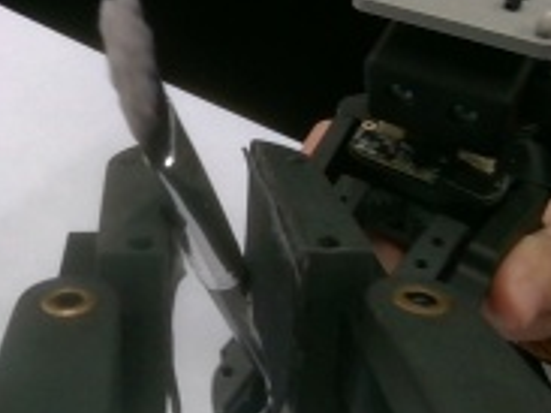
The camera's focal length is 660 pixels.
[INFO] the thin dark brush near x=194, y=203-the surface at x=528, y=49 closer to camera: the thin dark brush near x=194, y=203
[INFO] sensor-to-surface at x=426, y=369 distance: 6.7 centimeters
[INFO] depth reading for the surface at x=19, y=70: 46.5 centimeters
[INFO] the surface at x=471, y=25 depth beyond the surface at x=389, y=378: 10.9 centimeters
